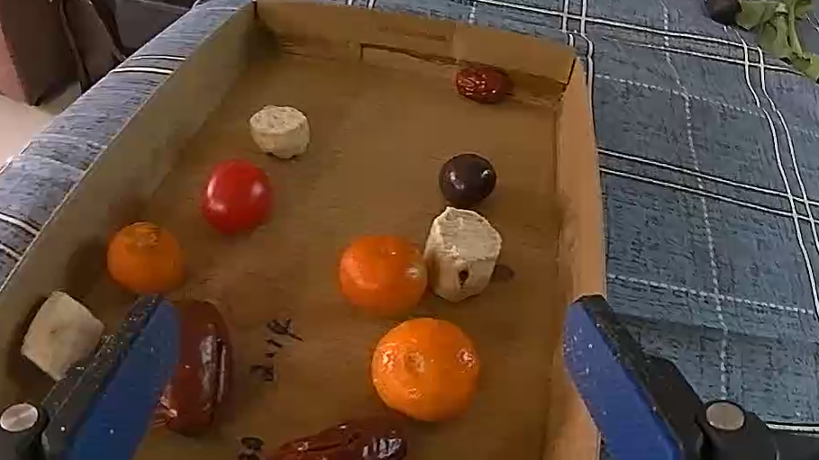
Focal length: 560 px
the red tomato - width (centimeters) ... 2.9
the red tomato z distance from camera (centimeters) ... 22.4
